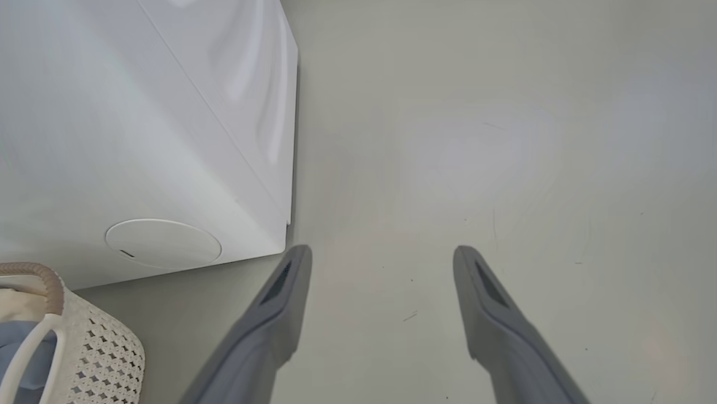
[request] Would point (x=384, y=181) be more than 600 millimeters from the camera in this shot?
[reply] no
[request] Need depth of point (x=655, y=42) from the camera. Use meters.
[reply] 0.462 meters
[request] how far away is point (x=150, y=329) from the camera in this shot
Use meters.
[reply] 0.412 meters
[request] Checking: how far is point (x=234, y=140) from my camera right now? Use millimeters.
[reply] 325 millimeters
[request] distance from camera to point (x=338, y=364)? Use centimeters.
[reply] 34.3 centimeters
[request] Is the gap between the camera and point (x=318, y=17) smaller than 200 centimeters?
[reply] yes
